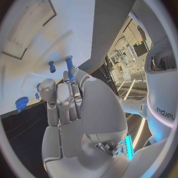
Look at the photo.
Tell me by how much the blue peg at (68,67) is farther from the camera than the surface at (52,61). [cm] Roughly is fine.
Answer:
3 centimetres
I'd like the distance from the camera to the surface at (52,48). [cm] Roughly is fine.
Answer:
7 centimetres
Which is more close to camera, the surface at (63,70) or the surface at (121,41)?
Answer:
The surface at (63,70)
Please estimate how far the surface at (63,70) lies from the blue peg at (68,67). [cm] Roughly is fine.
Answer:
7 centimetres
What's nearer the camera in this picture, the surface at (87,70) or the surface at (88,35)?
Answer:
The surface at (88,35)
How far does the camera sit from the surface at (99,74)? [cm] Roughly is fine.
Answer:
68 centimetres
The surface at (88,35) is how far from the surface at (99,74)? [cm] Roughly is fine.
Answer:
58 centimetres
